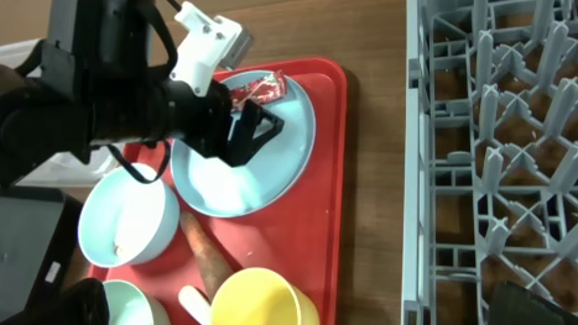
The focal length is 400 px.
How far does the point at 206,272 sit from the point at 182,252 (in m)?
0.06

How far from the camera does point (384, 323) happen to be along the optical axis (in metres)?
0.35

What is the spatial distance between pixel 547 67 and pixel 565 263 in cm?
16.4

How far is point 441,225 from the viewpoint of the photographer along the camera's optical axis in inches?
14.06

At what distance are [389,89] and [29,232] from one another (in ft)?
1.69

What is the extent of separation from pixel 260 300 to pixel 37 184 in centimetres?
41.6

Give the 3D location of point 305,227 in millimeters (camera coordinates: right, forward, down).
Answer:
(17, 409, 66)

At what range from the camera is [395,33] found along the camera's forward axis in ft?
1.52

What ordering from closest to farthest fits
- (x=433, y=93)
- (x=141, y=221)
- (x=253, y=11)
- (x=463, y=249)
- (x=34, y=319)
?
1. (x=34, y=319)
2. (x=463, y=249)
3. (x=433, y=93)
4. (x=141, y=221)
5. (x=253, y=11)

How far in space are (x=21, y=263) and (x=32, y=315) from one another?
1.879ft

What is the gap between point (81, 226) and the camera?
462 millimetres

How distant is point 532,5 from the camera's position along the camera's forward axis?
393 millimetres

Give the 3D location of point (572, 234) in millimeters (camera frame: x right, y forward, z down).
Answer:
(197, 273, 50)

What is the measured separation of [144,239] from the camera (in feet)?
1.53

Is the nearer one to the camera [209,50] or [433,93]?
[209,50]

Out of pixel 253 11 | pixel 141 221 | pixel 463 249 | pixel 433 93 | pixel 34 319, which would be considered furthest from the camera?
pixel 253 11

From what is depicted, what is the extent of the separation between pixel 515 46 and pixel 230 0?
379mm

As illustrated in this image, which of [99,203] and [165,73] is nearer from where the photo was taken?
[165,73]

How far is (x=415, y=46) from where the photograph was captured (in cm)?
32.8

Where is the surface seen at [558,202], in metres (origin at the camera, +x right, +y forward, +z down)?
(0.218, 0.317, 0.032)

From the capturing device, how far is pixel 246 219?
43.8 cm

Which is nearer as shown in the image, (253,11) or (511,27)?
(511,27)

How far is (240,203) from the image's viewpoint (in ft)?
1.46
